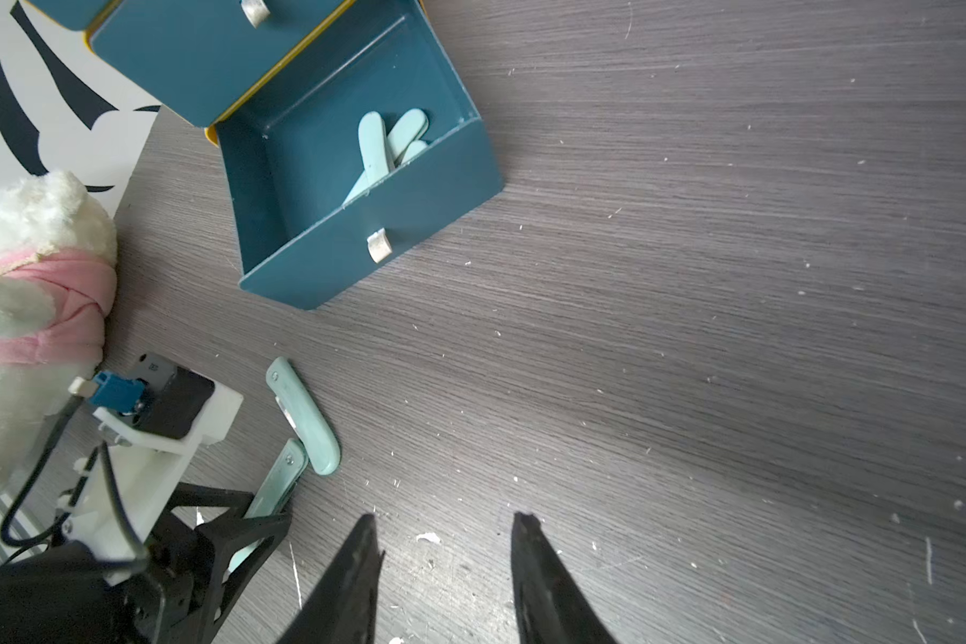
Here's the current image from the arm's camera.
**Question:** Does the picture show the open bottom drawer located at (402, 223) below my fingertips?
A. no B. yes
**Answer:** A. no

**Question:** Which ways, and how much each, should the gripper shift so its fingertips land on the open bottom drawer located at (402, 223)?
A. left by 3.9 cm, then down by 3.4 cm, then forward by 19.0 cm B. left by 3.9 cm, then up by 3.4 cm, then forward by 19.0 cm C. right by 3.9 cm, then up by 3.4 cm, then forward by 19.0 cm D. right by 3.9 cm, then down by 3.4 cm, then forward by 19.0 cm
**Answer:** B. left by 3.9 cm, then up by 3.4 cm, then forward by 19.0 cm

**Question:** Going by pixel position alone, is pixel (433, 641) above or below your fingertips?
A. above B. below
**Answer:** B. below

